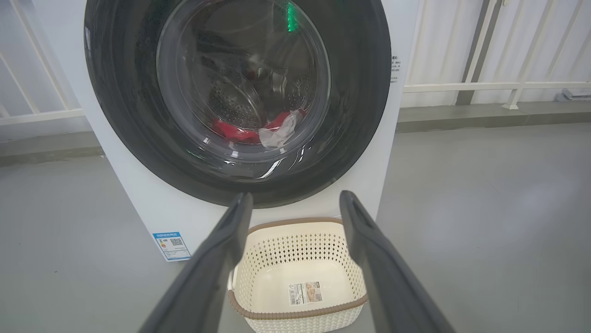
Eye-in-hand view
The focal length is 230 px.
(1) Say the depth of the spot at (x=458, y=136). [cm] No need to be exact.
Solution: 116 centimetres.
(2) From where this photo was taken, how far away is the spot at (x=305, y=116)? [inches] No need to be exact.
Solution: 19 inches.
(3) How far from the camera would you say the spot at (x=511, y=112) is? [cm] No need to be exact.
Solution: 124 centimetres.
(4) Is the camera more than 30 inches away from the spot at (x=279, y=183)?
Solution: No.
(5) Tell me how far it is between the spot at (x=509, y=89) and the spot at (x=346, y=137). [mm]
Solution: 1563 millimetres.
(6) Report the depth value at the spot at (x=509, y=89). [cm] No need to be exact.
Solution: 130 centimetres.
